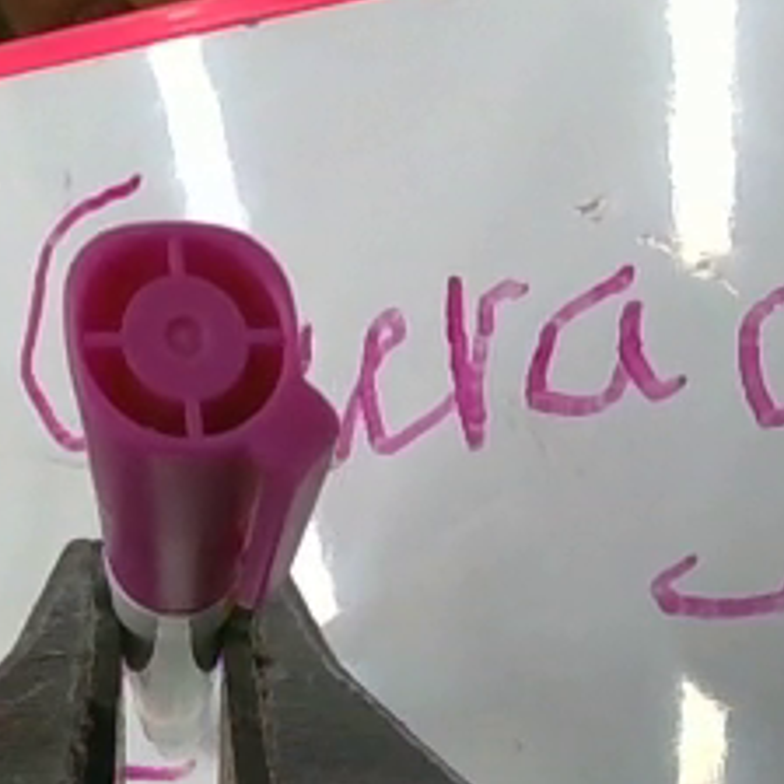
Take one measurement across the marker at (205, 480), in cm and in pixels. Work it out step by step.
Physical span ≈ 1.4 cm
Edges: (101, 500), (331, 458)
Apparent span = √((331 - 101)² + (500 - 458)²) = 234 px
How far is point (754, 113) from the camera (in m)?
0.172
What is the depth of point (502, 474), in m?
0.194
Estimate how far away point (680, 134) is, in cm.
17.7
